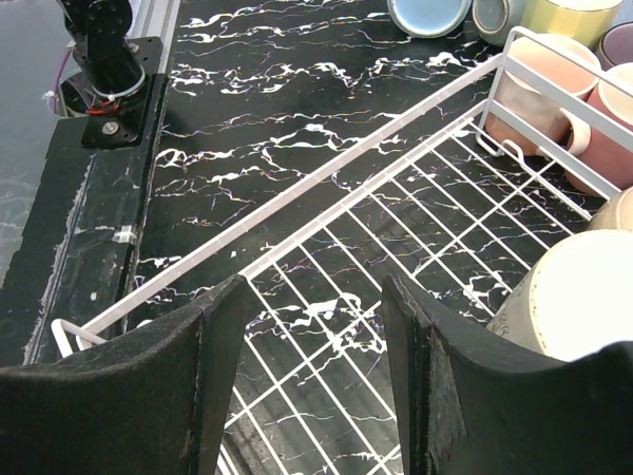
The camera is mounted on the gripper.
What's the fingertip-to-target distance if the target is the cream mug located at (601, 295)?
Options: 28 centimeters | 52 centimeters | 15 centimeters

15 centimeters

